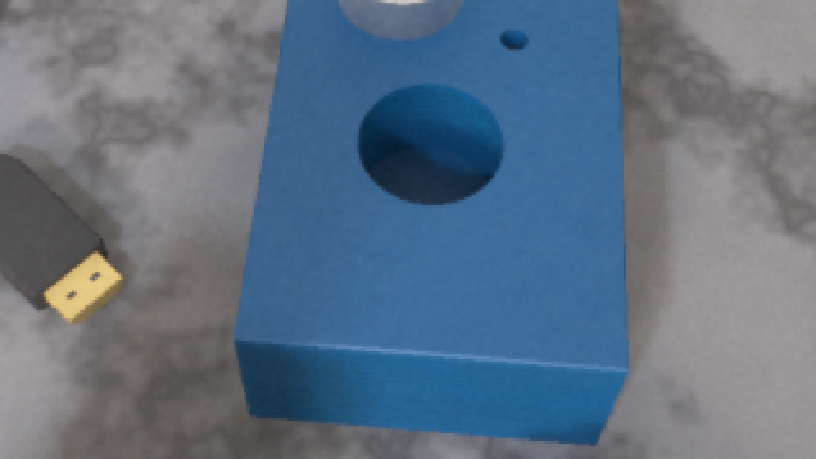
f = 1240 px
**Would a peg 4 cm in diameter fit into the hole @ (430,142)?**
no

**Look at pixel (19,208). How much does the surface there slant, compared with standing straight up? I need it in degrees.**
approximately 90 degrees

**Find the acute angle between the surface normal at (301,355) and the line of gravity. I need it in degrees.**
approximately 88 degrees

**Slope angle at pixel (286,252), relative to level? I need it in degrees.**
approximately 0 degrees

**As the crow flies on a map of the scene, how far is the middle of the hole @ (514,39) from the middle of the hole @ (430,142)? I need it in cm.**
approximately 3 cm

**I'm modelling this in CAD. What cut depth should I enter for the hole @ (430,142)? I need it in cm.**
approximately 2 cm

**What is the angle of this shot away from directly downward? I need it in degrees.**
approximately 30 degrees

